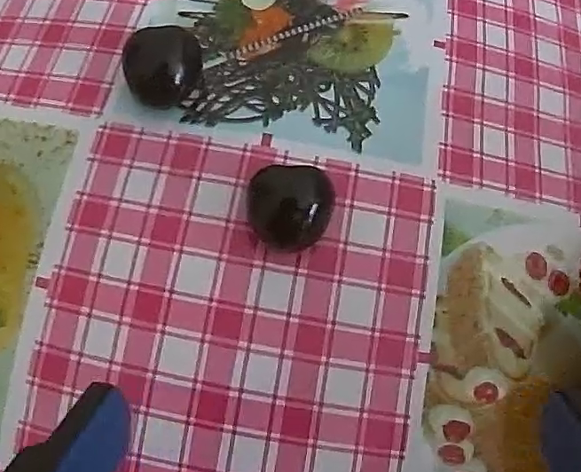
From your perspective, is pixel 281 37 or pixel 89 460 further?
pixel 281 37

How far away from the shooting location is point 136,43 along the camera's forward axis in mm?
176

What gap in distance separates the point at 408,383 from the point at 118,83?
149mm

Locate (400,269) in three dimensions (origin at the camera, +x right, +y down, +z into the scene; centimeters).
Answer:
(3.7, 1.1, 17.9)

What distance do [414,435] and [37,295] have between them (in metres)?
0.131

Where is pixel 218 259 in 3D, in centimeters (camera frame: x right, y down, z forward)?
(-2.3, 0.8, 17.6)

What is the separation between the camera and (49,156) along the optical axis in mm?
183

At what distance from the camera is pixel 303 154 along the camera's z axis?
189mm

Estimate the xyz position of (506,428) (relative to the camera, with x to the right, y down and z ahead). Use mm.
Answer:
(72, 65, 164)

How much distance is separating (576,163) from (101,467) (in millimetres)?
199

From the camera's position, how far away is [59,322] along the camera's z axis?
166 mm

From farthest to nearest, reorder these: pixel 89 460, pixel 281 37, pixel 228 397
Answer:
pixel 281 37 > pixel 228 397 > pixel 89 460

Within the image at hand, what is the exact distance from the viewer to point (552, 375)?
0.559 feet

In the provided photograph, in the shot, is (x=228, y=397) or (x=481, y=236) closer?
(x=228, y=397)

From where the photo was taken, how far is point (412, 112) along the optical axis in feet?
0.652

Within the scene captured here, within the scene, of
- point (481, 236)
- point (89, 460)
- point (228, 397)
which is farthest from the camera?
point (481, 236)

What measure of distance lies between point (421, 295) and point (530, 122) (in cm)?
8.8

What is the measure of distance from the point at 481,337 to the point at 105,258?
0.421 ft

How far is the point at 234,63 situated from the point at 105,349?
114mm

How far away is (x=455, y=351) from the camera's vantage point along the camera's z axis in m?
0.172

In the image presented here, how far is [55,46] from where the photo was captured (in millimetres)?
198

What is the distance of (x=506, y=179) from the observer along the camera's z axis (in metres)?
0.192

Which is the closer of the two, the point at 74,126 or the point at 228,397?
the point at 228,397
